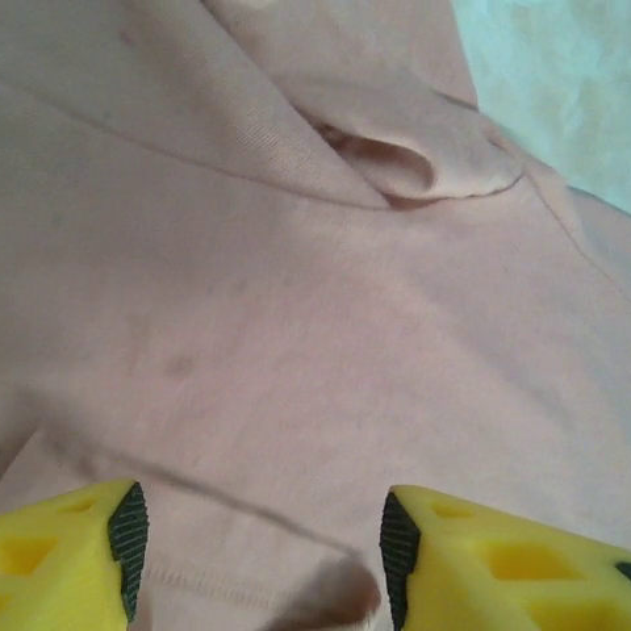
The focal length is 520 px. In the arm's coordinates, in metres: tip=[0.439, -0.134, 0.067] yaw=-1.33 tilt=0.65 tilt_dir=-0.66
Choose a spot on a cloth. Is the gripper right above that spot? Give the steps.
Cloth: pixel (117, 243)
Spot straight below the gripper: (166, 437)
Error right in the picture ≈ -0.012 m
Error up in the picture ≈ 0.050 m
Picture right, in the arm's axes = (cos(yaw), sin(yaw)) = (cos(-1.33), sin(-1.33)) = (0.238, -0.971)
Picture up, in the arm's axes = (-sin(yaw), cos(yaw)) = (0.971, 0.238)
Move = error right × picture right + error up × picture up = -0.012 × (0.238, -0.971) + 0.050 × (0.971, 0.238) = (0.046, 0.024) m
Target = tip + move = (0.439, -0.134) + (0.046, 0.024) = (0.485, -0.110) m
Distance to move = √(0.046² + 0.024²) = 0.052 m
Lined up (within 0.02 m)? 0.052 ≥ 0.02, so no
